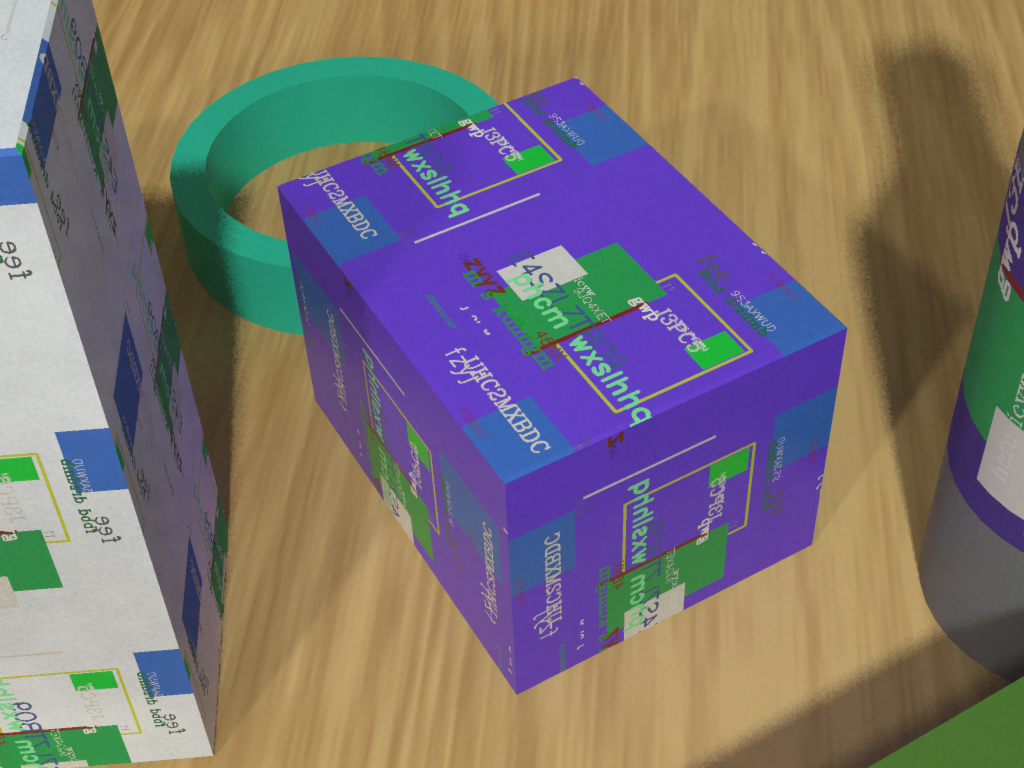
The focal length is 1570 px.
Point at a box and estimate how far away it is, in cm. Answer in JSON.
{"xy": [562, 372], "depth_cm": 30.3}
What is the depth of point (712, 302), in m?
0.316
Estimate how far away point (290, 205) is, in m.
0.344
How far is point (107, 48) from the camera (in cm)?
51.5
